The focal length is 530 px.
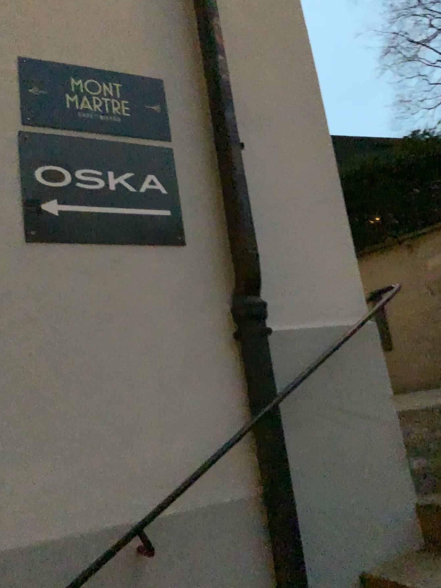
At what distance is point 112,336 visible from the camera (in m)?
1.74

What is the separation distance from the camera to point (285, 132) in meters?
2.32

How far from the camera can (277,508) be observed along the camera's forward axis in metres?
1.77

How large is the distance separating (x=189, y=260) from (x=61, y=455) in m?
0.79

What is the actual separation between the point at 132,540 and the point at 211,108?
5.33 feet

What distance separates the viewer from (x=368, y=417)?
2.07 m

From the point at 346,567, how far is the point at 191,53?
6.86 feet

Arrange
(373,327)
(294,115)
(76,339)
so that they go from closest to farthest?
(76,339) → (373,327) → (294,115)

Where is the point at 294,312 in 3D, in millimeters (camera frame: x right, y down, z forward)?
(295, 72, 2085)

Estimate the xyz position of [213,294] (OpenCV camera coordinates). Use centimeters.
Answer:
(-2, 0, 195)

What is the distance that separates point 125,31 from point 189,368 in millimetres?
1362

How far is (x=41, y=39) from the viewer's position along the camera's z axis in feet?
6.31

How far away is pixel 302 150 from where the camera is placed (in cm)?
234

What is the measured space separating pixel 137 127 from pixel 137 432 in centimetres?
112

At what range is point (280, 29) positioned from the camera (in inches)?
98.4

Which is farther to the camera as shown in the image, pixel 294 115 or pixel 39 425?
pixel 294 115

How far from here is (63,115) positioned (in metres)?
1.87

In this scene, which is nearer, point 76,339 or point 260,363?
point 76,339

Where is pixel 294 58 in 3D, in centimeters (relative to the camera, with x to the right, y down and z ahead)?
(35, -111, 248)

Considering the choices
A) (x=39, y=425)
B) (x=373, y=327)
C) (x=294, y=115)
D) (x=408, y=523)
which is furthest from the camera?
(x=294, y=115)

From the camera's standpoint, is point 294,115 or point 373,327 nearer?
point 373,327

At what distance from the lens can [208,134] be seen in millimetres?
2122

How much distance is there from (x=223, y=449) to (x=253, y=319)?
1.55 ft
